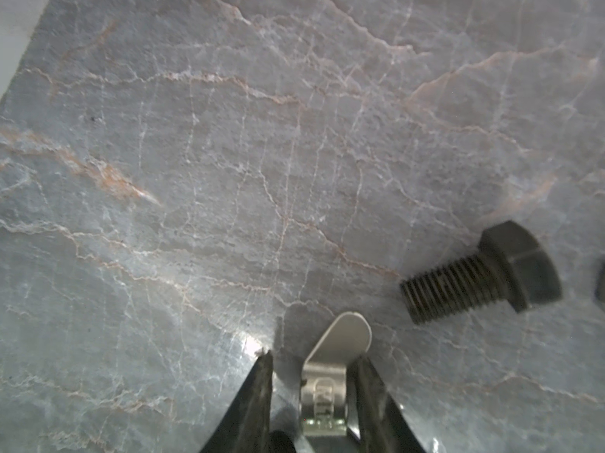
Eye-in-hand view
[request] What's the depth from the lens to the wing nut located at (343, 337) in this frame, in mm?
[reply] The camera is 98 millimetres from the wing nut located at (343, 337).
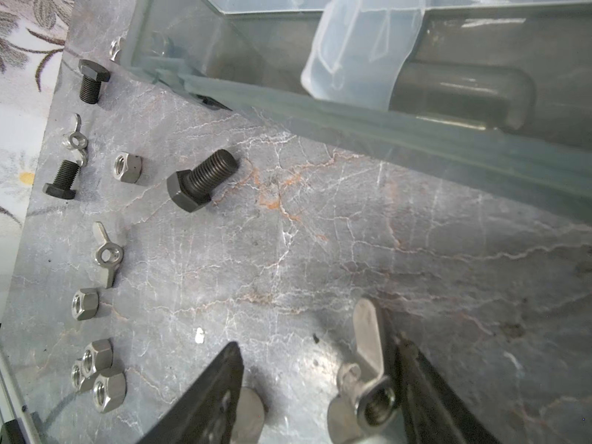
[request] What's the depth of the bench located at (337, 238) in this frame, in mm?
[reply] The camera is 116 millimetres from the bench located at (337, 238).
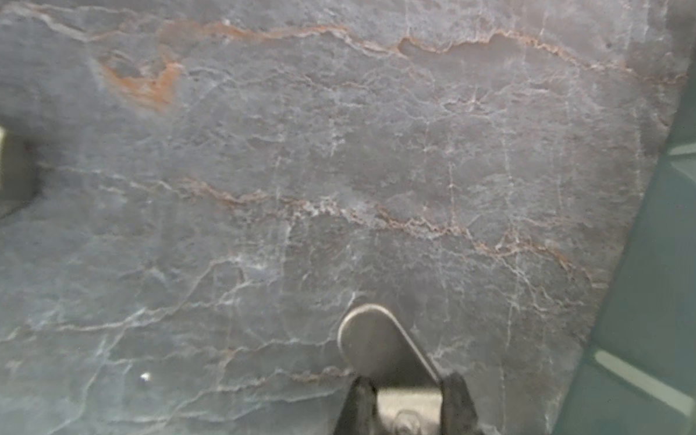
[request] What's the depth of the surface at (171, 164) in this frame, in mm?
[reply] The camera is 108 millimetres from the surface at (171, 164).
